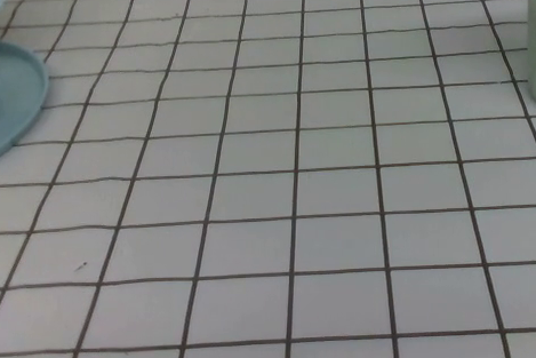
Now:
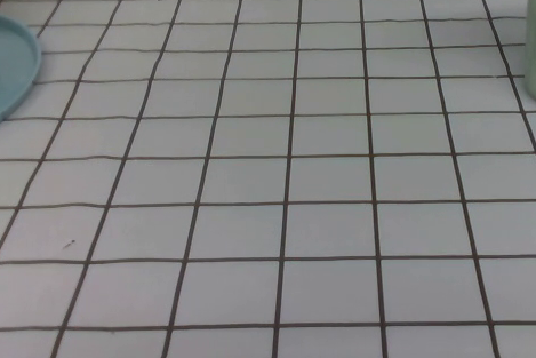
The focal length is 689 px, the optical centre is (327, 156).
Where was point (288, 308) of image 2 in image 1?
[299, 323]
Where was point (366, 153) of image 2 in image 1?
[372, 165]
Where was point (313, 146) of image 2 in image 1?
[320, 160]
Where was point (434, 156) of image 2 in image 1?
[441, 164]
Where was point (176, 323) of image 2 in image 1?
[189, 341]
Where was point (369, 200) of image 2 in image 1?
[377, 212]
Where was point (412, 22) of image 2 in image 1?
[414, 31]
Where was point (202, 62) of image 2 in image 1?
[207, 80]
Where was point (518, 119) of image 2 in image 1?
[523, 124]
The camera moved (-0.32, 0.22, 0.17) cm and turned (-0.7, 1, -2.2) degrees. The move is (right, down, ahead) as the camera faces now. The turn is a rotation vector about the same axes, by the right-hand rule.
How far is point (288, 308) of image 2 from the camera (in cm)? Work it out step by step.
Same point in image 1: (299, 323)
Lens distortion: small
Corrected for the turn = (299, 323) rotated by (0.7, -1, 2.2) degrees = (281, 313)
Parallax in x = 281 - 288 = -7 px, too small to triangulate
Estimated depth ≈ 30.6 cm
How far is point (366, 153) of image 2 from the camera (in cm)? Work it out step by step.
Same point in image 1: (372, 165)
Lens distortion: small
Corrected for the turn = (372, 165) rotated by (0.7, -1, 2.2) degrees = (360, 158)
Parallax in x = 360 - 366 = -6 px, too small to triangulate
Estimated depth ≈ 38.2 cm
